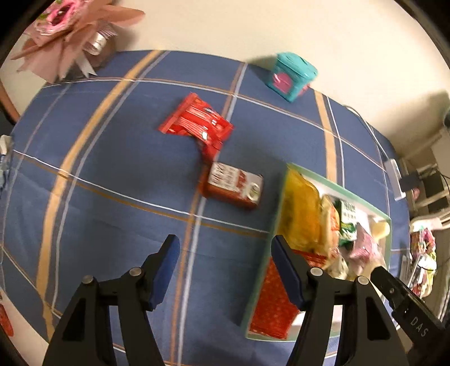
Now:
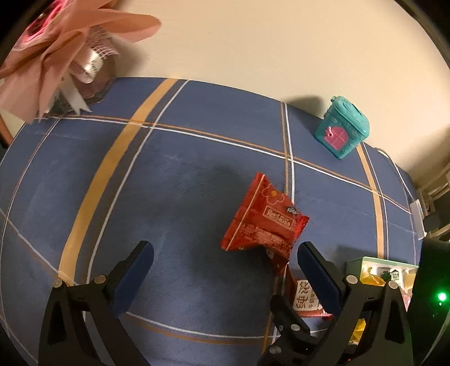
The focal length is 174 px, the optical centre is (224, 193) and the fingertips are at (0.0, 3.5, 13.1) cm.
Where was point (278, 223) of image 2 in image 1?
[199, 117]
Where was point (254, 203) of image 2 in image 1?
[185, 107]
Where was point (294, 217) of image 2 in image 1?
[211, 114]
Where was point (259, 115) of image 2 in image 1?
[218, 70]
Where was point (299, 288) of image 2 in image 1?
[215, 166]
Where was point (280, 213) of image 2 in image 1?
[200, 111]
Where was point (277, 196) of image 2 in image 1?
[200, 103]
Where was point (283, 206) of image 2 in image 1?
[203, 107]
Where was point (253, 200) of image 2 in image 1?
[184, 106]
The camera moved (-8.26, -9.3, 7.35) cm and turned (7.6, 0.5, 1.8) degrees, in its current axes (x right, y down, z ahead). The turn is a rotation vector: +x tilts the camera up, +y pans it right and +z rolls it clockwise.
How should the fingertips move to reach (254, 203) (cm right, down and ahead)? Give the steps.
Same point in image 1: (185, 107)
Lens distortion: too large to triangulate
Estimated depth ≈ 14.7 cm
Right of the camera = (x − centre x) × depth / focal length = (254 − 224) × 14.7 / 174 = 2.5 cm
Down from the camera = (y − centre y) × depth / focal length = (203 − 193) × 14.7 / 174 = 0.8 cm
From the fingertips = (right, down, depth) − fingertips = (2.5, 0.8, 14.7) − (0.0, 3.5, 13.1) = (2.5, -2.7, 1.6) cm
Would closing now pinch that exact spot? no
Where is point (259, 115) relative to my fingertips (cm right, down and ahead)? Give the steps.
Same point in image 1: (218, 70)
Lens distortion: too large to triangulate
Estimated depth ≈ 26.5 cm
Right of the camera ≈ 5.9 cm
Down from the camera ≈ -12.9 cm
From the fingertips = (right, down, depth) − fingertips = (5.9, -12.9, 26.5) − (0.0, 3.5, 13.1) = (5.9, -16.4, 13.4) cm
Would closing now pinch that exact spot? no
